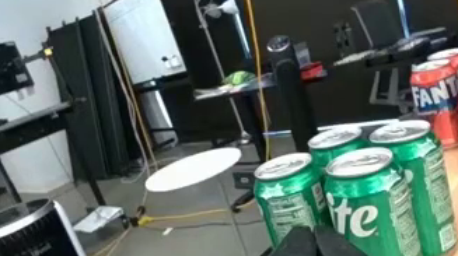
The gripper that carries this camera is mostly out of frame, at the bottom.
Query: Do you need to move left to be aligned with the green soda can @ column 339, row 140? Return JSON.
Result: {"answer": false}
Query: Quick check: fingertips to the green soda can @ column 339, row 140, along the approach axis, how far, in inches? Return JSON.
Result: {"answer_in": 12.3}
